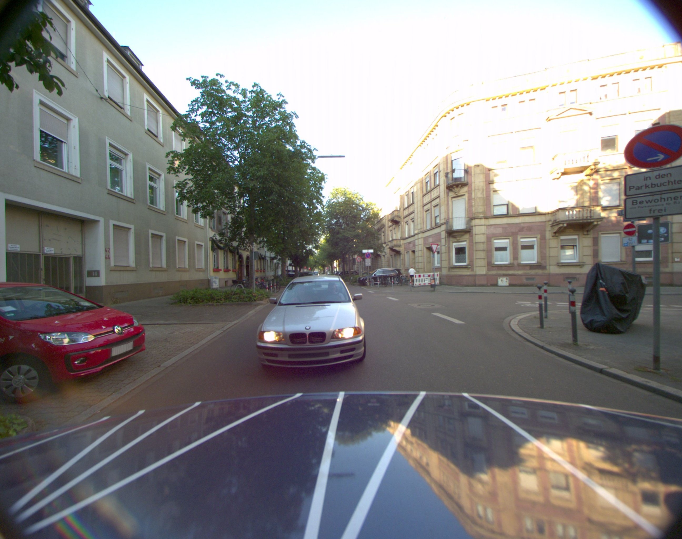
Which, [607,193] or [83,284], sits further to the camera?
[607,193]

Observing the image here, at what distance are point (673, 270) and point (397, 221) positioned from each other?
21.6 meters

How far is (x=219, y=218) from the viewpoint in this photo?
22671 millimetres

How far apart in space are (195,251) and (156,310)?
9088 mm

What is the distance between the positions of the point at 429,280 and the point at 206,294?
15.7 metres

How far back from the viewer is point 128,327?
428 cm

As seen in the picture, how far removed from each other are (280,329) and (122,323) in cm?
301

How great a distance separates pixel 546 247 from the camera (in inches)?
655

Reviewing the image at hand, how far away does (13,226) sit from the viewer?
309 inches

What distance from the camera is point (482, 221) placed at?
17.6 metres

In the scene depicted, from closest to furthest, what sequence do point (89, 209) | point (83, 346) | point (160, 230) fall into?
point (83, 346), point (89, 209), point (160, 230)

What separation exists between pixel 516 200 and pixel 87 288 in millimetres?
24982

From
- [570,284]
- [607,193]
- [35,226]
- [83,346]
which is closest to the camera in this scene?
[83,346]

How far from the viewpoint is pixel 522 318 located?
25.6 ft

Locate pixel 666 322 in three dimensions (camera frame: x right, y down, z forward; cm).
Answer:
(904, 139, 668)

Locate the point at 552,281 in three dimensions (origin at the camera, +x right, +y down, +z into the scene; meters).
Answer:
(14.42, 0.62, 16.44)

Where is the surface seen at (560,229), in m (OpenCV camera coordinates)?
(14.33, -2.78, 15.76)

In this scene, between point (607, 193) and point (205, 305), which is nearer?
point (205, 305)

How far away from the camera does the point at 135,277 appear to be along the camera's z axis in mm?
12187

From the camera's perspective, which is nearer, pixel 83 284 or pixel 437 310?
pixel 437 310

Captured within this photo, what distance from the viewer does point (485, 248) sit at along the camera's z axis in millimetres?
17604

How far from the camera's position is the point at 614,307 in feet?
16.7

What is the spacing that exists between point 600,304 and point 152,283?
18239mm
